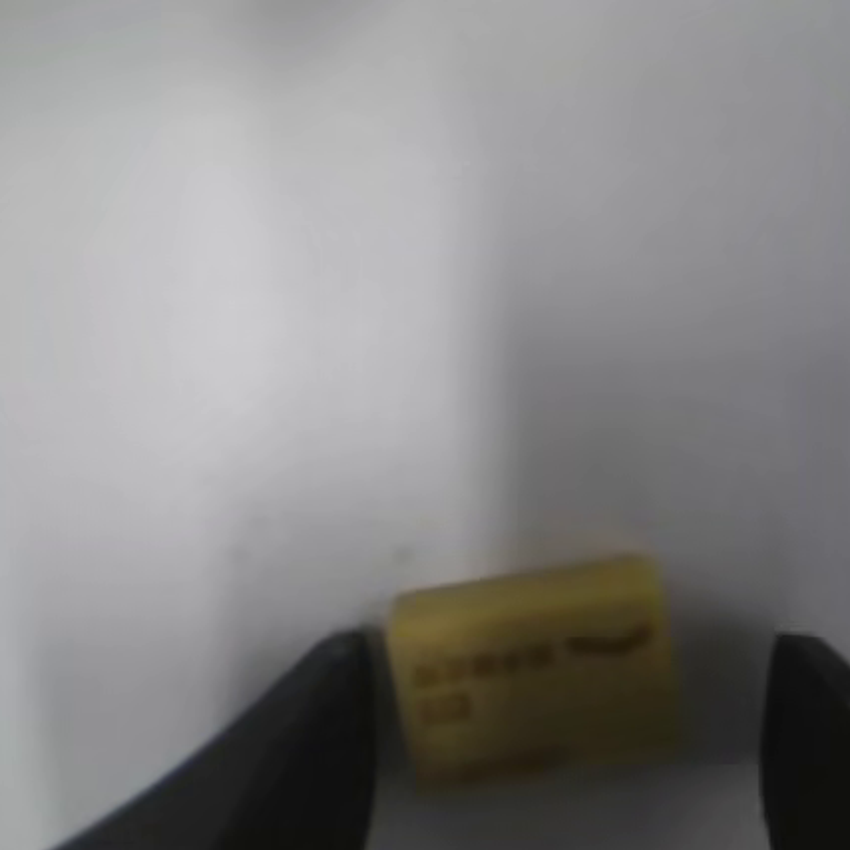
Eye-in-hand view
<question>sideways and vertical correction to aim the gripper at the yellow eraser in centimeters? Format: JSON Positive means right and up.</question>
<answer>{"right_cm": -0.4, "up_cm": 0.6}</answer>
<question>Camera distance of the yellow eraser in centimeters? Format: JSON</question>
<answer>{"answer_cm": 11.6}</answer>
